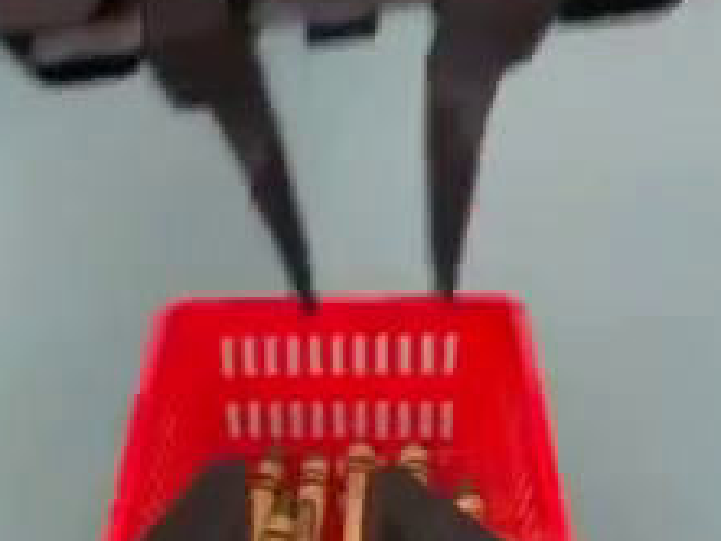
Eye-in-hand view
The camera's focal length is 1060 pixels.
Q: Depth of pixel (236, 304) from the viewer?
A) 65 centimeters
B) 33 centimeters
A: B
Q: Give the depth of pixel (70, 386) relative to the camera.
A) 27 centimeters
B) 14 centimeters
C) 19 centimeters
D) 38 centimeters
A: D
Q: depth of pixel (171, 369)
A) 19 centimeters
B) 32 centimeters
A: B
